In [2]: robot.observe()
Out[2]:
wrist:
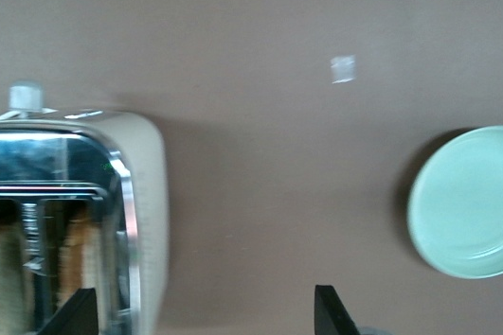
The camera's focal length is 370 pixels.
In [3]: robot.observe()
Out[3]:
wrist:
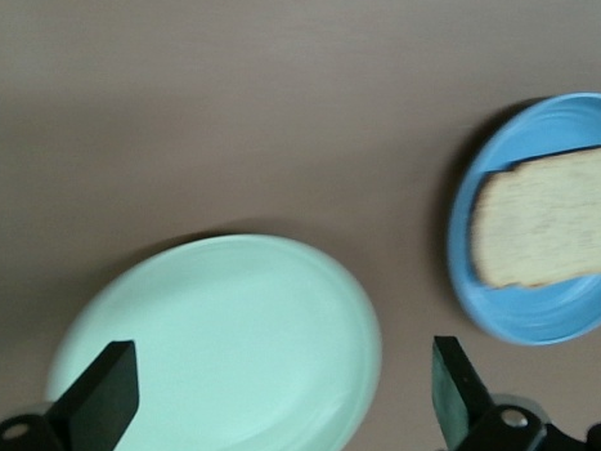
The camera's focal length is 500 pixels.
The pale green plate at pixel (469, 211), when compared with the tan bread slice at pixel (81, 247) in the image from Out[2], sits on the right.
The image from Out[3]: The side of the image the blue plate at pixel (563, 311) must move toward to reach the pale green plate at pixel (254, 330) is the left.
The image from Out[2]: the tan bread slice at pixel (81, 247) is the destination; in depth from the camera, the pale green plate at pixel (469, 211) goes closer
